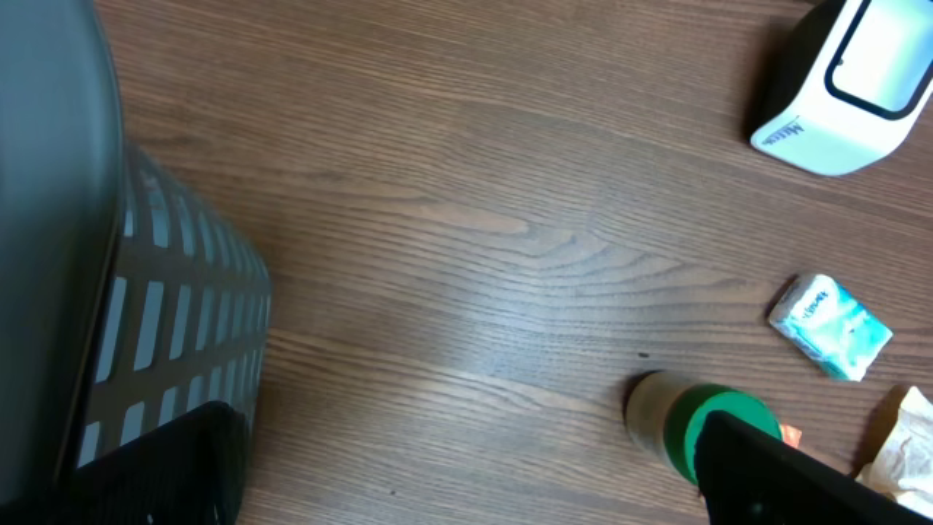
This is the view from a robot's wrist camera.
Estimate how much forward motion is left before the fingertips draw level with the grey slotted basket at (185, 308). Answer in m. 0.078
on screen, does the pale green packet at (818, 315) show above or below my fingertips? above
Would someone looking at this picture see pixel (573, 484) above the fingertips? no
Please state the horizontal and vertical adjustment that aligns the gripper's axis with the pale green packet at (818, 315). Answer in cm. right: 27.1, then down: 12.3
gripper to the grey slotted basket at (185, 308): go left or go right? left
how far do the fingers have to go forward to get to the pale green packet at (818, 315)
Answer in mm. 238
